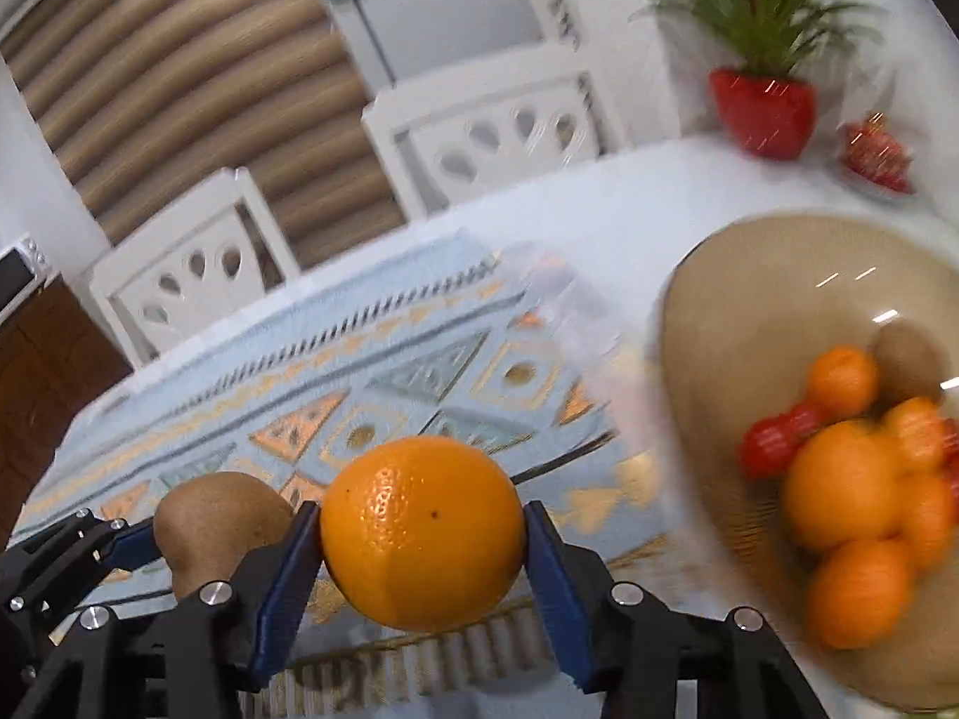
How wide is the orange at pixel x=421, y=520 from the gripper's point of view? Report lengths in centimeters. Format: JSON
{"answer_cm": 5.2}
